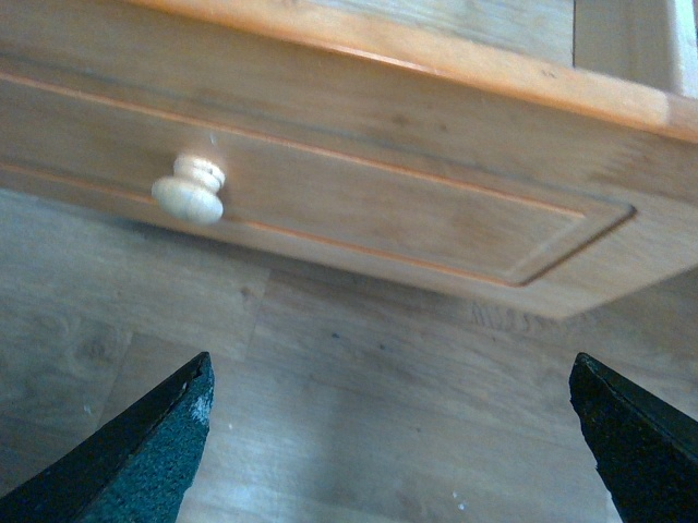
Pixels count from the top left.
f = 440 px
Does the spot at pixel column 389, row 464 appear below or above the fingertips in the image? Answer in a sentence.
The spot at pixel column 389, row 464 appears below the fingertips in the image.

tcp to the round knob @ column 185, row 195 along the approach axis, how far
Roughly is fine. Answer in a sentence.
The forward offset of the round knob @ column 185, row 195 from the gripper's fingertips along the gripper's axis is 3 in.

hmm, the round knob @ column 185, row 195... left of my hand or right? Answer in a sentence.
To reach the round knob @ column 185, row 195, the hand has to go left.

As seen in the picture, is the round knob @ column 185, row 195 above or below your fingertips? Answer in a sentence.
The round knob @ column 185, row 195 appears above the fingertips in the picture.

